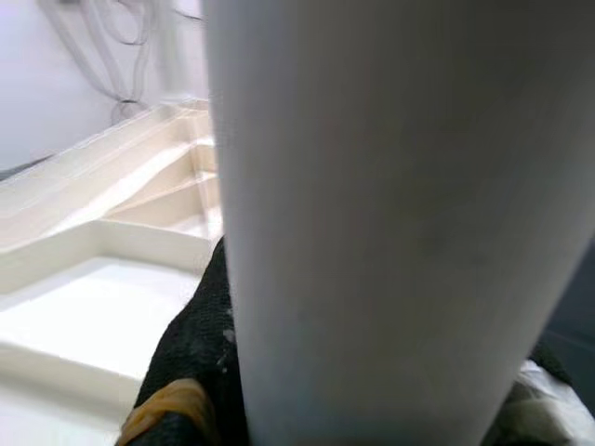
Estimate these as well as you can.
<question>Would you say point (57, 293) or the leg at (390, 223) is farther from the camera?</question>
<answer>point (57, 293)</answer>
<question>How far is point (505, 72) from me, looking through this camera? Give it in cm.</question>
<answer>3.7 centimeters</answer>
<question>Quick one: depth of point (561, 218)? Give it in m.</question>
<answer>0.047 meters</answer>
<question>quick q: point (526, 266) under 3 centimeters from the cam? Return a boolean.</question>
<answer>false</answer>
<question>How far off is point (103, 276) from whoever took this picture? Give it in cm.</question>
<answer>26.6 centimeters</answer>
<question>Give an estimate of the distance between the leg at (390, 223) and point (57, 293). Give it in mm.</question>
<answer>278 millimeters</answer>
